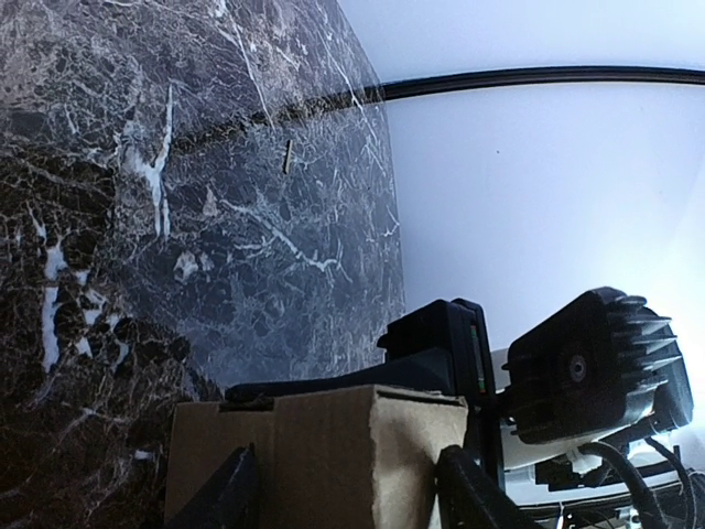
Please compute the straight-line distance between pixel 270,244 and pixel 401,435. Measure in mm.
Best guess: 173 mm.
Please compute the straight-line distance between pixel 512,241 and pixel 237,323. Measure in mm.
Best guess: 690 mm.
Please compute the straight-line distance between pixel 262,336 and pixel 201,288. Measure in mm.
Best guess: 61 mm.
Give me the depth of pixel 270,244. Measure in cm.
I'd estimate 23.6 cm.
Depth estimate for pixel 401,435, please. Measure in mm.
It's about 83 mm away.
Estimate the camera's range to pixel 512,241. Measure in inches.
I'd estimate 29.2 in.
